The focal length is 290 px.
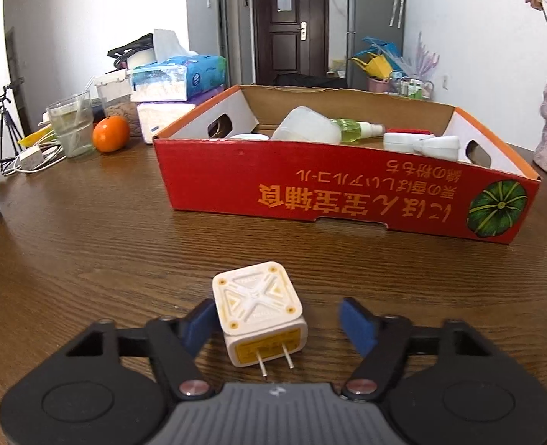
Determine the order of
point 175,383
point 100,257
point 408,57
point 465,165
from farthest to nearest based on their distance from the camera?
point 408,57
point 100,257
point 465,165
point 175,383

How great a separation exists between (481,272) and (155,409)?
0.23 m

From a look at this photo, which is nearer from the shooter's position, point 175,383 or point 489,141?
point 175,383

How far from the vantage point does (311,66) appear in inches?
156.71

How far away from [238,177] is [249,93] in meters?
0.23

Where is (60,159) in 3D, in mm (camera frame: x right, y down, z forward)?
(-382, -117, 403)

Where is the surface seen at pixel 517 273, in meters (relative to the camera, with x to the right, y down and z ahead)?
(0.202, 0.040, 0.171)

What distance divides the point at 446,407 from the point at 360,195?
0.564ft

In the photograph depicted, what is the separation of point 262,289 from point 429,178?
139 mm

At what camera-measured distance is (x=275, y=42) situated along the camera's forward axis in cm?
384.7

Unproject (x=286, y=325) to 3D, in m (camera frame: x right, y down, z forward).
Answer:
(0.005, 0.045, 0.121)

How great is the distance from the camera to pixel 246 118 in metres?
0.38

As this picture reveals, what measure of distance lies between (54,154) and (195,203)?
39.6 cm

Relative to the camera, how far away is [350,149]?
0.595ft

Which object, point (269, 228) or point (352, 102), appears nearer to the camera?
point (269, 228)

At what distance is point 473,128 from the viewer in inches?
10.86

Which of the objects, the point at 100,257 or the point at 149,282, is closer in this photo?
the point at 149,282

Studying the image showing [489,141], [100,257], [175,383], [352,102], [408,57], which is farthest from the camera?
[408,57]

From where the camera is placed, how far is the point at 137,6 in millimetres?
1910

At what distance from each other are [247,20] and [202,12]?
148.9 centimetres

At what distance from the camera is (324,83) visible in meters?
1.47

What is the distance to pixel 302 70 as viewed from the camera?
4.05 metres

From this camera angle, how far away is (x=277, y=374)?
0.433 ft
